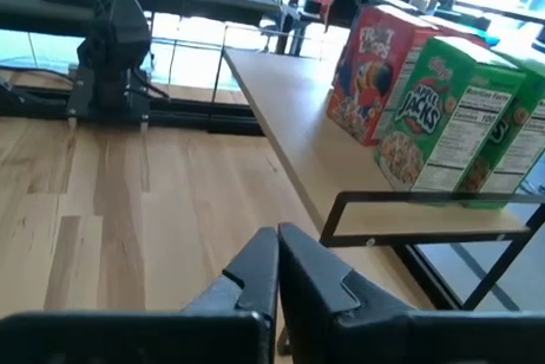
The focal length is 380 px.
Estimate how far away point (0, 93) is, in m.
0.56
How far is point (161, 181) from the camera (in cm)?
52.3
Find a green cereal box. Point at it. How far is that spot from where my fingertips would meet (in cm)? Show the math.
Where the fingertips would meet: pixel (280, 236), depth ≈ 10.9 cm
Green cereal box: pixel (465, 82), depth ≈ 26.6 cm
Forward = object depth - fingertip depth = 26.6 - 10.9 = 15.7 cm
Right of the fingertips ≈ 14.5 cm
Down from the fingertips ≈ -8.0 cm
Distance = √(forward² + right² + down²) = √(15.7² + 14.5² + (-8.0)²) = 22.8 cm
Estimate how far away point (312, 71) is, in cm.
57.7
